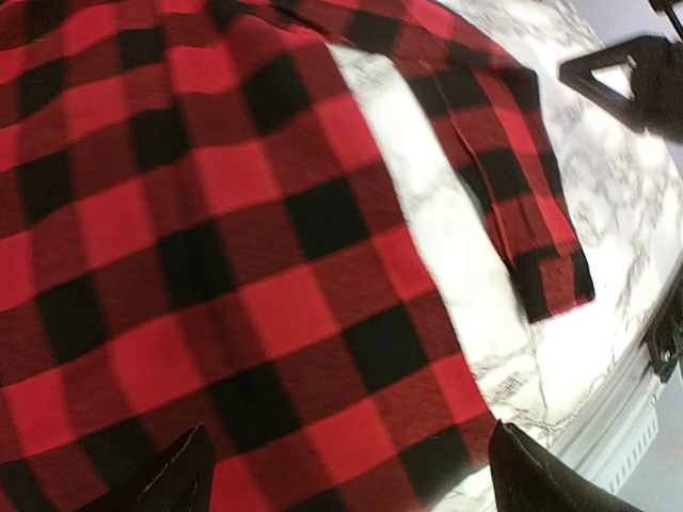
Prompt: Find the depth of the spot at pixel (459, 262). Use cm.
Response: 21.7cm

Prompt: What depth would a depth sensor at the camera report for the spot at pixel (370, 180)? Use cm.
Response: 19.8cm

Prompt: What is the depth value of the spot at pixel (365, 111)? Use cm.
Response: 21.9cm

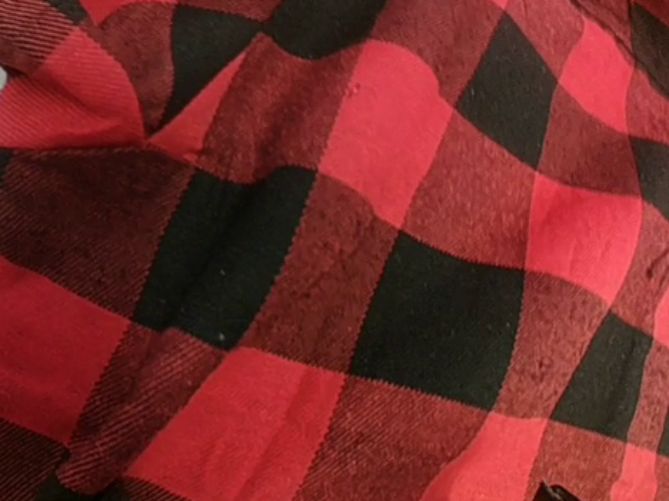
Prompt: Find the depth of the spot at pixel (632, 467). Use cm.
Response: 14.7cm

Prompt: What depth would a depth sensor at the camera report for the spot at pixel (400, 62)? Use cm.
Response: 12.2cm

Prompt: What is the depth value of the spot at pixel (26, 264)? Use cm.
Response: 9.1cm

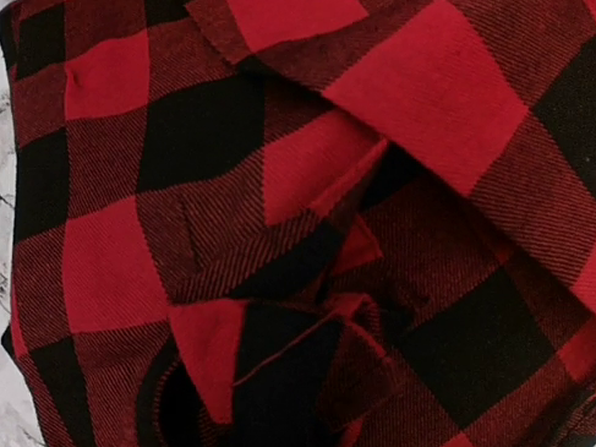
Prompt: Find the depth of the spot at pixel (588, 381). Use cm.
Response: 10.7cm

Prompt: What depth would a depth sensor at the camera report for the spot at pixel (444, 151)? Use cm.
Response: 9.7cm

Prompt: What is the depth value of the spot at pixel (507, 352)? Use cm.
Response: 11.2cm

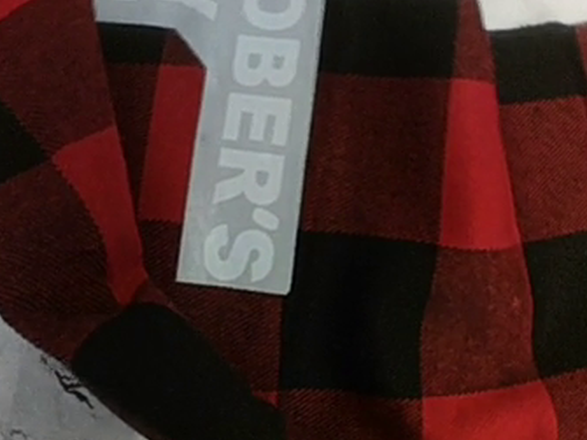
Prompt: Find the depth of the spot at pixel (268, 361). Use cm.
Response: 13.6cm

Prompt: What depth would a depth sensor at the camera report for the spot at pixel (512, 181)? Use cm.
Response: 14.8cm

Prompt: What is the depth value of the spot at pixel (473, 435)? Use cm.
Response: 12.8cm

